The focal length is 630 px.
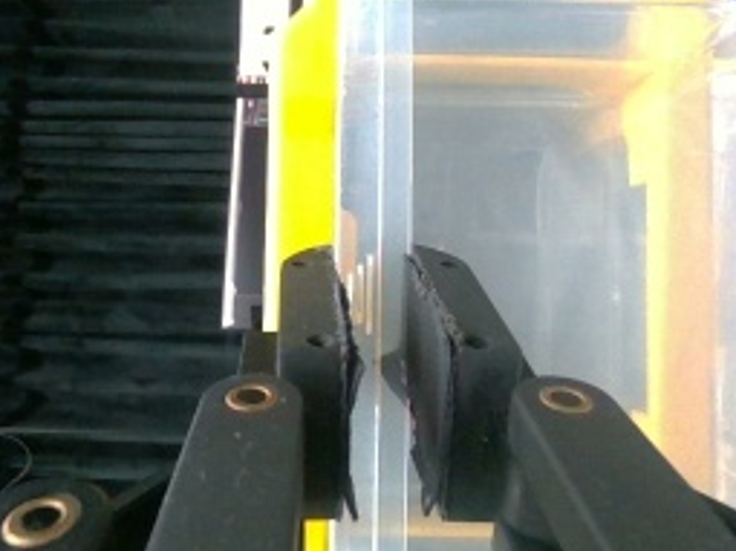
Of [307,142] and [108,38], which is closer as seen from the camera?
[307,142]

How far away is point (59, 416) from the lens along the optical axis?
76.57 inches

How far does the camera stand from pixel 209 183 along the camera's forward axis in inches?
77.91

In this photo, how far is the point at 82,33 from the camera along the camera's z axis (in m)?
1.93

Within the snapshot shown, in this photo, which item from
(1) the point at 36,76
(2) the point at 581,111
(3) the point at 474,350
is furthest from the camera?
(1) the point at 36,76

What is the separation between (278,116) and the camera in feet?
0.51

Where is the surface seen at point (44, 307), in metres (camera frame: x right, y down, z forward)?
(-1.038, 0.102, 1.928)

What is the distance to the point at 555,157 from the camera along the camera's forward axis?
14.0cm

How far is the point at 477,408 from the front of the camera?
0.254 ft

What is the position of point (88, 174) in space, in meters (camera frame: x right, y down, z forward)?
(-0.900, -0.325, 1.933)

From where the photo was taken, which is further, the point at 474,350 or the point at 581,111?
the point at 581,111

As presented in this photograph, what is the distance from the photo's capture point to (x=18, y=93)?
1.90 meters

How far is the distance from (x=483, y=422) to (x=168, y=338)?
2016 mm

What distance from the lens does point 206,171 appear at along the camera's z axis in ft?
6.48

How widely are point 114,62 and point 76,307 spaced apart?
79.9cm

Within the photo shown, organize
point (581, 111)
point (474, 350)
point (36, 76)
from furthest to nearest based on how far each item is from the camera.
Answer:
point (36, 76) > point (581, 111) > point (474, 350)

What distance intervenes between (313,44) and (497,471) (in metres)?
0.11

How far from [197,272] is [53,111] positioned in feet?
2.27

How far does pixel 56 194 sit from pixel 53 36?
0.52m

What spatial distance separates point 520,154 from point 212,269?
192.9 cm

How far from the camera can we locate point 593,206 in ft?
0.46

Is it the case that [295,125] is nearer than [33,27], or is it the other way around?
[295,125]

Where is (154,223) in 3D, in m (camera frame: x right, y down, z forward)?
(-0.689, -0.168, 1.965)
